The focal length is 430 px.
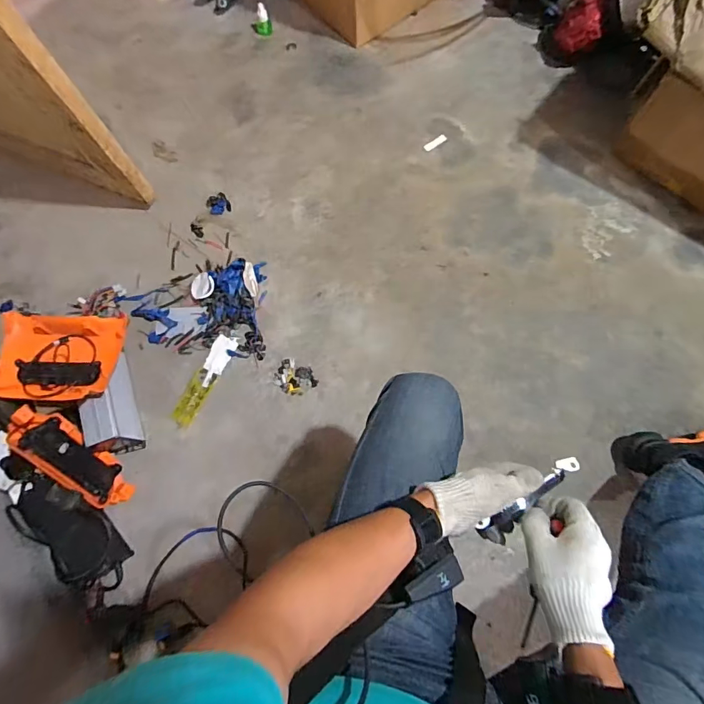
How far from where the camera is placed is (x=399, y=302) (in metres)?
1.05

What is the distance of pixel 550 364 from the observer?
0.99 meters

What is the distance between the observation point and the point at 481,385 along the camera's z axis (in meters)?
1.01

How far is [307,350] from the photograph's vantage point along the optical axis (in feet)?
3.37

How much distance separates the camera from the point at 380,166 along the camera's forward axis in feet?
3.69

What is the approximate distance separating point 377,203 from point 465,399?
0.54m

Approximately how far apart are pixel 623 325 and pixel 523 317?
0.750 ft

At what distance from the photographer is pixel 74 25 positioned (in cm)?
128.7

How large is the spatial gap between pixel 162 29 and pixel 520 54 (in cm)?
108.0

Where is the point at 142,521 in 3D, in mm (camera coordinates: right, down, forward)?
(-442, 357, 934)

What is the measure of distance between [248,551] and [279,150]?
99.7 centimetres

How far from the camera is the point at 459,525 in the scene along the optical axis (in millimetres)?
487

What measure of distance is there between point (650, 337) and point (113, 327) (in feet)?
3.94

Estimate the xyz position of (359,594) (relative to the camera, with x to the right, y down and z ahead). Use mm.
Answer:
(7, 221, 401)

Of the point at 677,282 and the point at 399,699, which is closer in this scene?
the point at 399,699

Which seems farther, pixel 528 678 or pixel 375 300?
pixel 375 300

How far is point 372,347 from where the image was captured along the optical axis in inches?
40.24

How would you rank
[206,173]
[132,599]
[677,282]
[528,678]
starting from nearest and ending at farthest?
[528,678] → [132,599] → [677,282] → [206,173]

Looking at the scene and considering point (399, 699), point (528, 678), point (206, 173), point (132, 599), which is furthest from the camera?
point (206, 173)

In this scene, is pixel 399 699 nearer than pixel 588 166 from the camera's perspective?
Yes

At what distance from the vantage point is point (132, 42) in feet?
4.29

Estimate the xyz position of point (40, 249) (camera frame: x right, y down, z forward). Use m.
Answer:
(-0.781, -0.258, 1.103)

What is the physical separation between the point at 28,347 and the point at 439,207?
991mm
